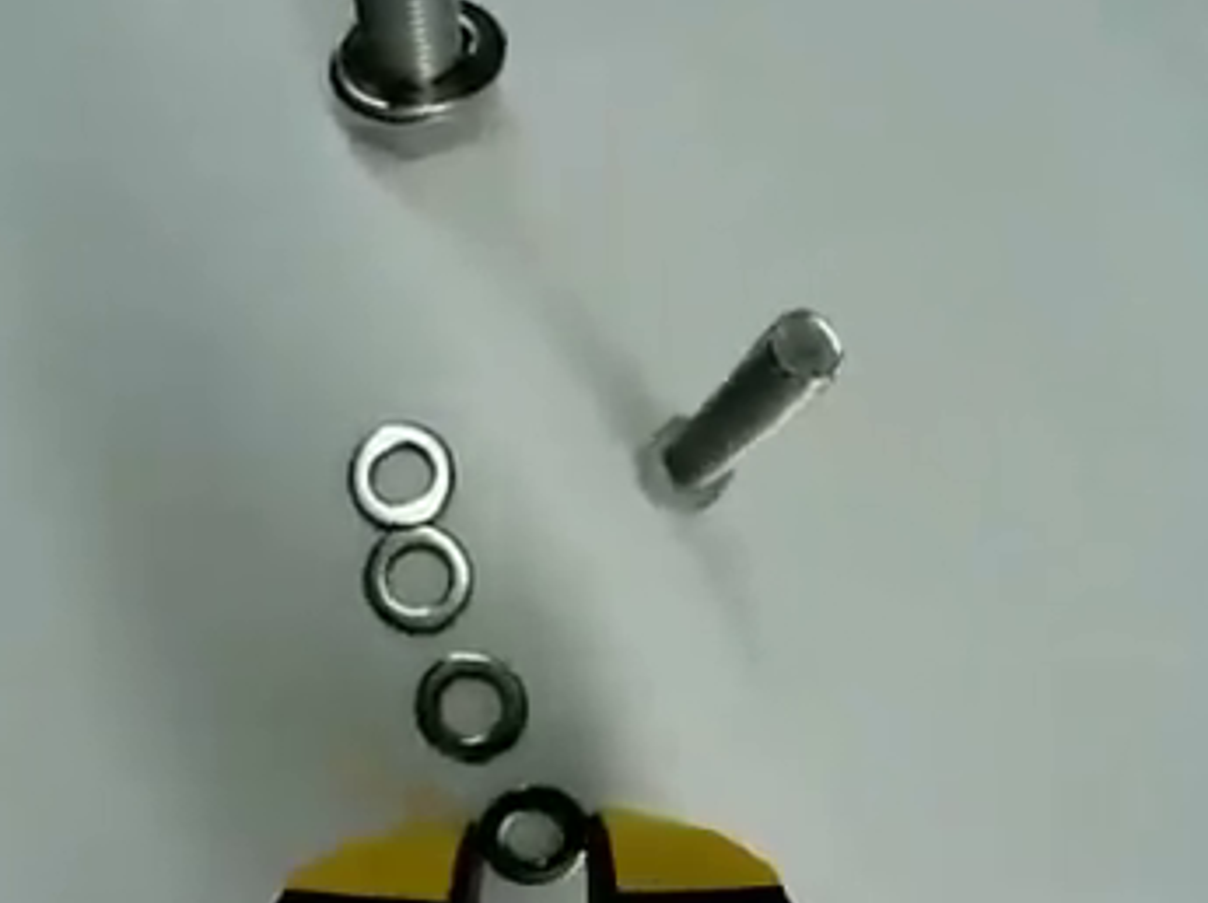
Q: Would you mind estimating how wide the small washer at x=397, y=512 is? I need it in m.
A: 0.019 metres.
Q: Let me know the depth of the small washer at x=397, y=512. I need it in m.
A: 0.134 metres.
